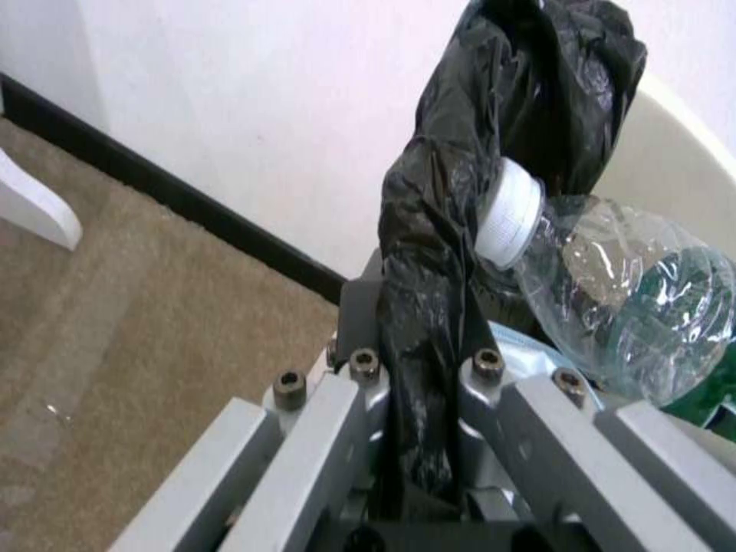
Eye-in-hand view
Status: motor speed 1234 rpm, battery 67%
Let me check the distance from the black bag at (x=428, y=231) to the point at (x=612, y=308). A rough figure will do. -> Somewhere around 4 inches.
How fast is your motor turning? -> My motor is turning at 1234 rpm.
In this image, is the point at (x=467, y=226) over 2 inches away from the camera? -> yes
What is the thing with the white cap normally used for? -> It's normally used for holding drinks such as water.
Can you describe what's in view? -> My metal gripper is holding a crumpled black plastic bag beside a pale bin that has a clear plastic bottle and other items in it, with a white wall and brown carpet behind.
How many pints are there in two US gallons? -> There are 16 pints in two US gallons.
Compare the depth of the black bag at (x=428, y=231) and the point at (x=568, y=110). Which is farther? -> I think the point at (x=568, y=110).
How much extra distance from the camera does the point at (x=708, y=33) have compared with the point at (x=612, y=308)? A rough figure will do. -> Depth difference is 10 inches.
